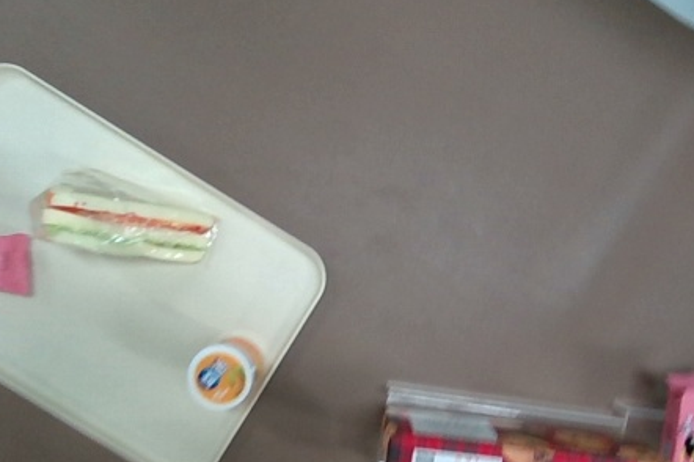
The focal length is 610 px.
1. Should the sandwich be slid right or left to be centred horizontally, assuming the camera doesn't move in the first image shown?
Right.
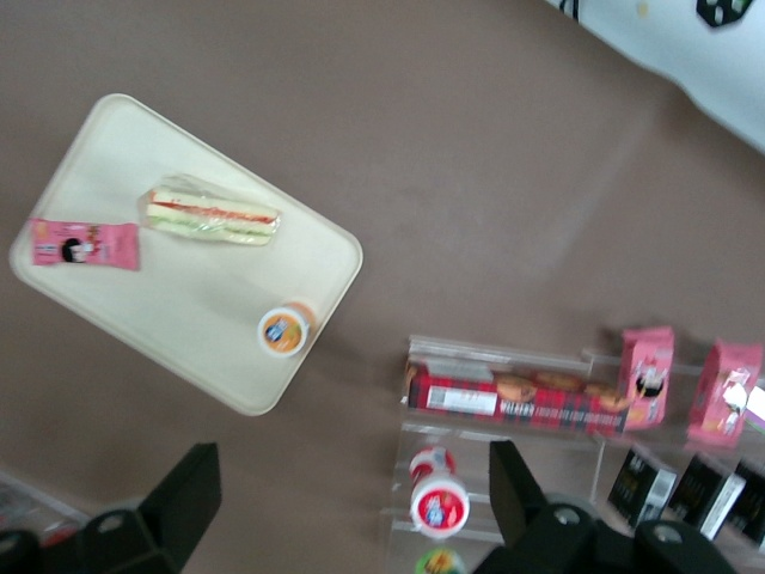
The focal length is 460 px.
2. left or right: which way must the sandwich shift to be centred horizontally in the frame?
Right.
